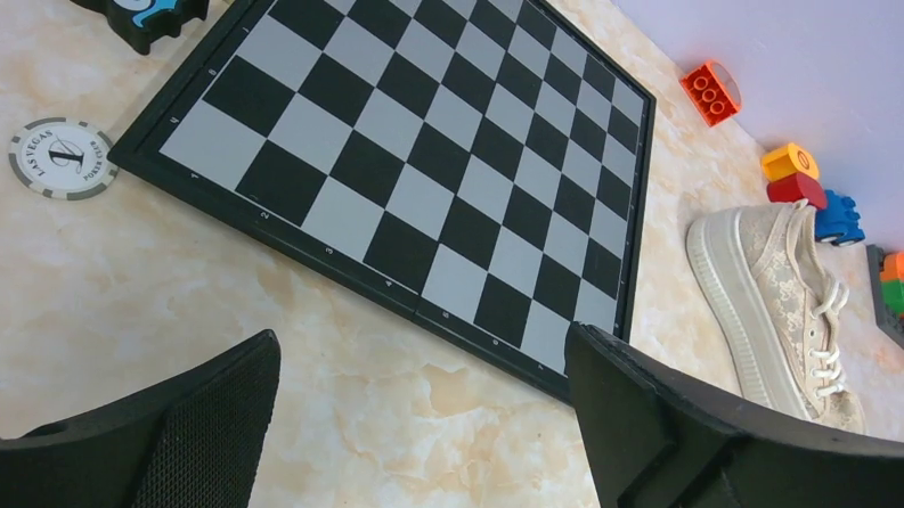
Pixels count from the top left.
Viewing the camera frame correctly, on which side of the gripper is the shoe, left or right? Right.
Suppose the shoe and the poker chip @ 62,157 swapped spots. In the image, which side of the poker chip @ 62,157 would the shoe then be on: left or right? Left.
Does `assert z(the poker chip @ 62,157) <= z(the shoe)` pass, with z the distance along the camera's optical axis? Yes.
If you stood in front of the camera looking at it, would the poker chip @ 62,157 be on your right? Yes.
